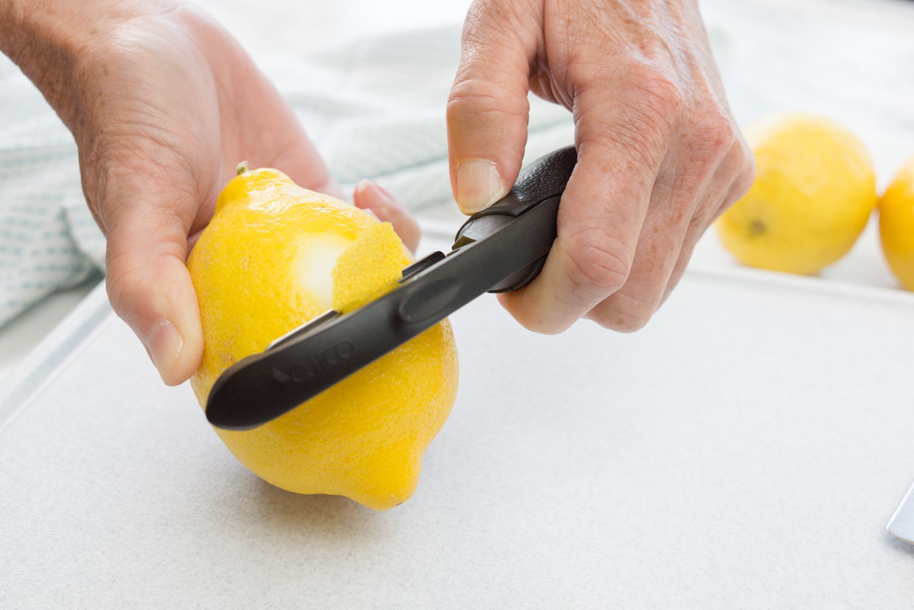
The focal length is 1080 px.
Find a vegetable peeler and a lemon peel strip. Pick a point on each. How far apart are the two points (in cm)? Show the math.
Vegetable peeler: at (403, 308), depth ≈ 27.6 cm
Lemon peel strip: at (367, 268), depth ≈ 29.2 cm
Offset across the image ≈ 1.5 cm
Depth offset = 29.2 − 27.6 = 1.6 cm
Total distance = √(offset across the image² + depth offset²) = √(1.5² + 1.6²) = 2.2 cm
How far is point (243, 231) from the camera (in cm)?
31.3
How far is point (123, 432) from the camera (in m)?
0.369
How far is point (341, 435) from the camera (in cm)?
29.4
